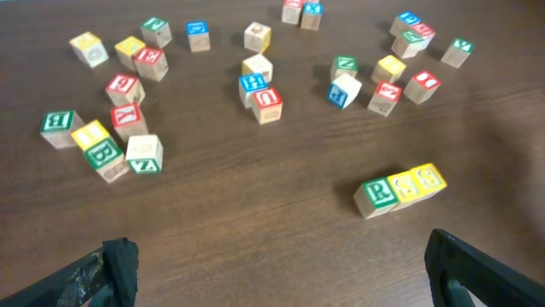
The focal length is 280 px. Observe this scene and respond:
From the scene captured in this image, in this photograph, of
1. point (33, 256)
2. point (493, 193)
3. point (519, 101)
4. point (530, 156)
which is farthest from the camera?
point (519, 101)

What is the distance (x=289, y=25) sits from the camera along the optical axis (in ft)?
1.58

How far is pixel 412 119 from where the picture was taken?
1.264 feet

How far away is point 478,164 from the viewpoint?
35.3cm

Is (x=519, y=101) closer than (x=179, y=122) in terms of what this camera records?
No

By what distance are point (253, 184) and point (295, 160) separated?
0.06 m

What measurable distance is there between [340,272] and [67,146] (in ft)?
1.10

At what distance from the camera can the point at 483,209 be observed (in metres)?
0.32

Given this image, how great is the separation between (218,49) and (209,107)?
0.12 meters

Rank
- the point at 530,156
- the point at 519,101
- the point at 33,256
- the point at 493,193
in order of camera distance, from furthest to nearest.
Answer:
the point at 519,101
the point at 530,156
the point at 493,193
the point at 33,256

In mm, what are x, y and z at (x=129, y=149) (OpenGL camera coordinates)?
(-151, 5, -291)

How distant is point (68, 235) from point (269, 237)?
0.20m

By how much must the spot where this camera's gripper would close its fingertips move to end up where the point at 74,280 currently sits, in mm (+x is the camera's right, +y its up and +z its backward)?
(-48, 3, 28)

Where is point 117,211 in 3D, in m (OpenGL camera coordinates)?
(-0.162, -0.060, -0.287)

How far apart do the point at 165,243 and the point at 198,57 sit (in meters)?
0.28

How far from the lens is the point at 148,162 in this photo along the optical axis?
0.29m

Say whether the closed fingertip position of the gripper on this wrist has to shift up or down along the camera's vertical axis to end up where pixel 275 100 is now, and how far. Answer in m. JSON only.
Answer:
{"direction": "up", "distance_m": 0.101}

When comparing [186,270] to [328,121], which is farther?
[328,121]

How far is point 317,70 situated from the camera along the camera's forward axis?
1.396 feet

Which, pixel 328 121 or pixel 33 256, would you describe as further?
pixel 328 121

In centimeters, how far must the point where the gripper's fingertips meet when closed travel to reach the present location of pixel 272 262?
19.1

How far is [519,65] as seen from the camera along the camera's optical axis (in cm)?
47.1

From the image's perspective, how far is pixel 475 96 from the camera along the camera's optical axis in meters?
0.42

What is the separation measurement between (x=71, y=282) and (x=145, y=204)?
0.802 ft

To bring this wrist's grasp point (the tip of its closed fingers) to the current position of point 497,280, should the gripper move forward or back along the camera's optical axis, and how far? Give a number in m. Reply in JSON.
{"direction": "back", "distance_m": 0.033}

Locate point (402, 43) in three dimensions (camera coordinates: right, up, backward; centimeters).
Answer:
(21.0, 17.9, -44.4)

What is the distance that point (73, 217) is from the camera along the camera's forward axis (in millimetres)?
280
